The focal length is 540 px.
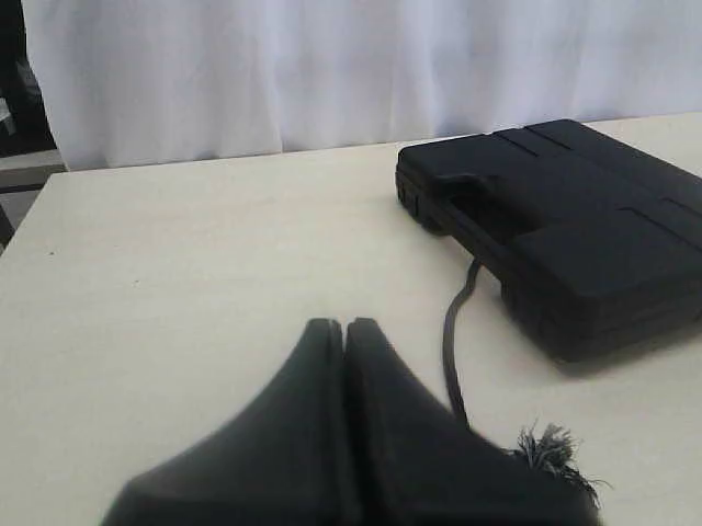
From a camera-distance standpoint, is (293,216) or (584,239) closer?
(584,239)

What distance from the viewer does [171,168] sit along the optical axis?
2.171 feet

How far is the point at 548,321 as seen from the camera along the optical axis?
0.335m

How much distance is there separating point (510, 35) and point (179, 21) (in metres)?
0.384

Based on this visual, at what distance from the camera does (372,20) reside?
2.018ft

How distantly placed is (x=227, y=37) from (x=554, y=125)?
363mm

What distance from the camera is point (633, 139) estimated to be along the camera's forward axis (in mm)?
680

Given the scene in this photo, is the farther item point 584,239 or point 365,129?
point 365,129

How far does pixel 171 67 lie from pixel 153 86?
0.032 metres

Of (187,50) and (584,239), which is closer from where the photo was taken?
(584,239)

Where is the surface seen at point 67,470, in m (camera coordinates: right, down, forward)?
(-0.162, 0.134, 0.315)

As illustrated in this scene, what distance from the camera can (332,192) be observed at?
591 mm

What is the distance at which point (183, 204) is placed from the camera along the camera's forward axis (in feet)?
1.911

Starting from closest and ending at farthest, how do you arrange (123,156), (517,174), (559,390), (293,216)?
(559,390)
(517,174)
(293,216)
(123,156)

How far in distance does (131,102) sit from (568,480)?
0.574m

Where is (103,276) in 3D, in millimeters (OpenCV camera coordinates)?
(-215, 34, 477)

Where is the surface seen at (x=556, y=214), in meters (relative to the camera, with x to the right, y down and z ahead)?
(0.158, -0.018, 0.412)

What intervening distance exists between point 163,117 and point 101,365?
348 millimetres

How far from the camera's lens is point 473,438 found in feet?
0.232

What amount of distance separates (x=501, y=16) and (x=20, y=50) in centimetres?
61.2

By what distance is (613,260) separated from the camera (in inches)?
14.49

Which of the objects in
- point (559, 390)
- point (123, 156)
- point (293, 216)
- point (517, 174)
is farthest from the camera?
point (123, 156)

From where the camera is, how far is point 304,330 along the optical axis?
40.1 cm
